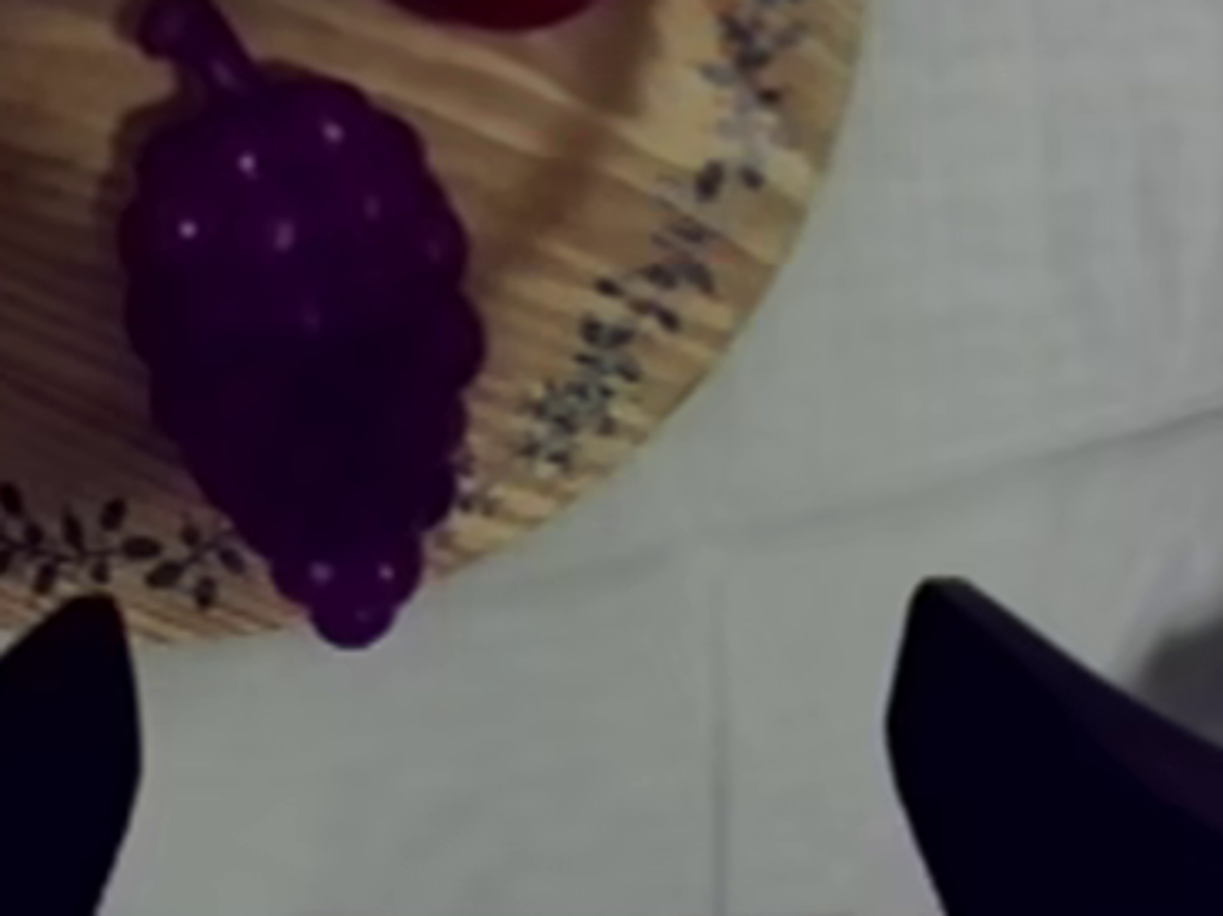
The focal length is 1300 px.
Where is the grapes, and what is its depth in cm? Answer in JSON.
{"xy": [305, 346], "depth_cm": 23.6}
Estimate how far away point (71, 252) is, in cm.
27.3
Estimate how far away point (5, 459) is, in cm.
27.5
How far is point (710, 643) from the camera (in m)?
0.33
